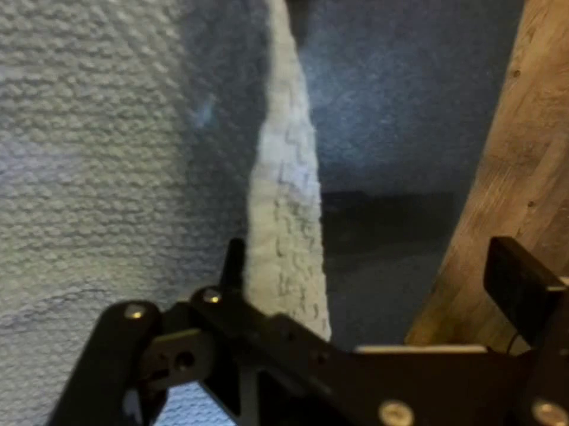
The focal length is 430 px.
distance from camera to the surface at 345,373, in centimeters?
It's roughly 8.0 cm from the lens.
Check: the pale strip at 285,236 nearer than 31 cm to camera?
yes
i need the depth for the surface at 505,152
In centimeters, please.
The camera is 126.2 cm from the surface at 505,152.
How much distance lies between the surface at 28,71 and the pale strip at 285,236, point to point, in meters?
Somewhere around 0.090 m.
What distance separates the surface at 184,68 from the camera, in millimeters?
Roughly 141 mm from the viewpoint.
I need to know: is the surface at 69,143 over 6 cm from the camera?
yes
